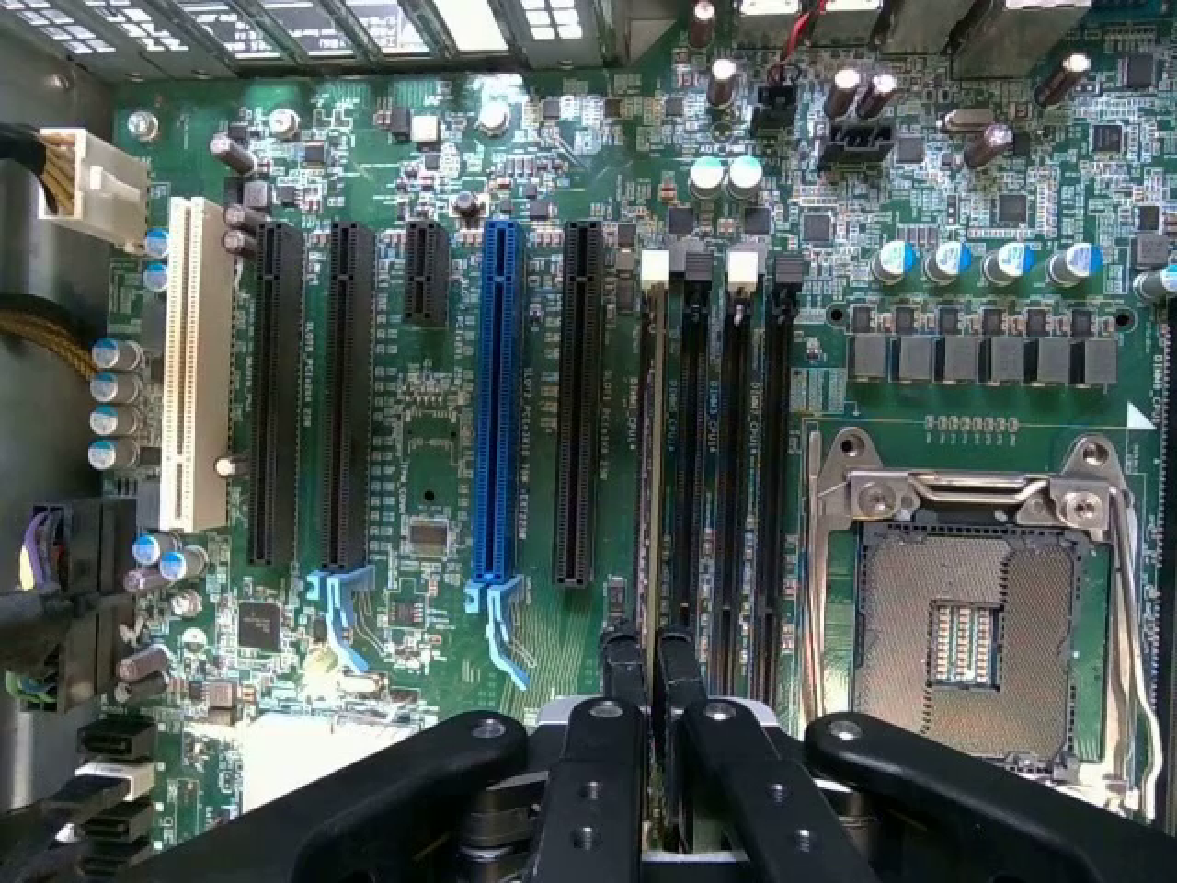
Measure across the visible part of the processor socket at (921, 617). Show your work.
True size ≈ 7.6 cm
Edges: (800, 614), (1134, 624)
Apparent size = √((1134 - 800)² + (624 - 614)²) = 334 px
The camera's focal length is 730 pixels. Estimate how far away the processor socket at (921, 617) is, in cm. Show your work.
Depth = focal length · true size / apparent size = 730 · 7.6 / 334 = 16.6 cm
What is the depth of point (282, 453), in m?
0.191
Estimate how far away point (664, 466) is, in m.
0.181
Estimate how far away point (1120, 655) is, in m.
0.170
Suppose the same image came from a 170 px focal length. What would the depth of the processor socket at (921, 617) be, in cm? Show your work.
Depth = focal length · true size / apparent size = 170 · 7.6 / 334 = 3.9 cm
